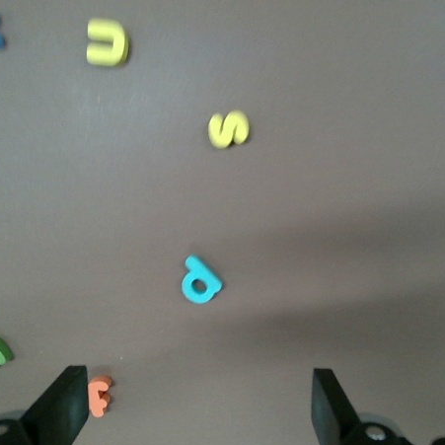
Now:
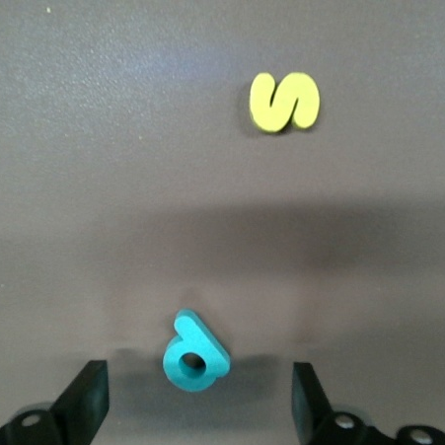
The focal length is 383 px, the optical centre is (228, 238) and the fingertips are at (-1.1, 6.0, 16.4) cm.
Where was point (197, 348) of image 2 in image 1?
[201, 276]
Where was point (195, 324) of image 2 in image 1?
[199, 261]
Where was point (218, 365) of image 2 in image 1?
[214, 284]
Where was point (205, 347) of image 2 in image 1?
[206, 275]
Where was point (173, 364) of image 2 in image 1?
[187, 286]
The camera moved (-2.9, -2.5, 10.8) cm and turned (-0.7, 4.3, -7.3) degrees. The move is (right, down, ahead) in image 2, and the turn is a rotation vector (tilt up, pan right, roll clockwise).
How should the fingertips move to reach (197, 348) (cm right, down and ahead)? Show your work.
In image 1: (201, 276)
Lens distortion: small
Corrected for the turn = (201, 276) rotated by (0.7, -4.3, 7.3) degrees = (168, 266)
Shift in y = 266 − 348 = -82 px
Pixels from centre = 266 − 238 = 28 px
Depth = (focal length × move down − pixels from centre × move ahead) ÷ shift = (383 × (-2.5) − 28 × 10.8) ÷ (-82) = (-957.5 − 302.4) ÷ (-82) = -1259.9 ÷ (-82) = 15.4 cm
Right of the camera = (x − centre x) × depth ÷ focal length = (197 − 228) × 15.4 ÷ 383 = -1.2 cm
Down from the camera = (y − centre y) × depth ÷ focal length = (348 − 238) × 15.4 ÷ 383 = 4.4 cm
Offset = (right, down, depth) − fingertips = (-1.2, 4.4, 15.4) − (-1.1, 6.0, 16.4) = (-0.1, -1.6, -1.0) cm
Is that point where the fingertips would close? maybe
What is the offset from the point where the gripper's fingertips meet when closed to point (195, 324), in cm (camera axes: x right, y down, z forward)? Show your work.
In image 1: (199, 261)
Lens distortion: small
Corrected for the turn = (199, 261) rotated by (0.7, -4.3, 7.3) degrees = (168, 251)
Shift in y = 251 − 324 = -73 px
Pixels from centre = 251 − 238 = 13 px
Depth = (focal length × move down − pixels from centre × move ahead) ÷ shift = (383 × (-2.5) − 13 × 10.8) ÷ (-73) = (-957.5 − 140.4) ÷ (-73) = -1097.9 ÷ (-73) = 15.0 cm
Right of the camera = (x − centre x) × depth ÷ focal length = (195 − 228) × 15.0 ÷ 383 = -1.3 cm
Down from the camera = (y − centre y) × depth ÷ focal length = (324 − 238) × 15.0 ÷ 383 = 3.4 cm
Offset = (right, down, depth) − fingertips = (-1.3, 3.4, 15.0) − (-1.1, 6.0, 16.4) = (-0.2, -2.6, -1.4) cm
Is that point where the fingertips would close? no
